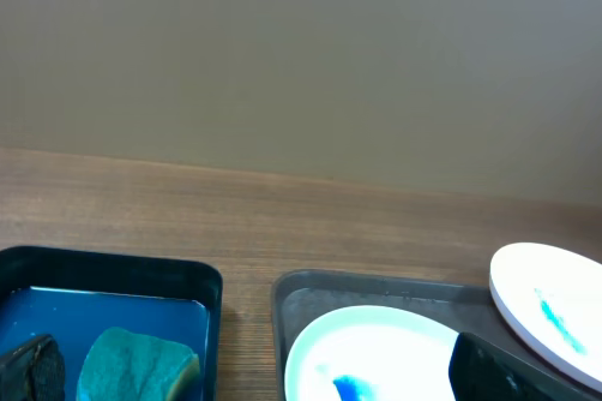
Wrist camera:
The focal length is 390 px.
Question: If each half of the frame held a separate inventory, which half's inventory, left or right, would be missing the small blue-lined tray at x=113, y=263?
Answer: right

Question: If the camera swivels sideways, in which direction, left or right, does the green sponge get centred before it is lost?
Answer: left

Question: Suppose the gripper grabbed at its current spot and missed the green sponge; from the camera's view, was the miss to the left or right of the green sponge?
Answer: right

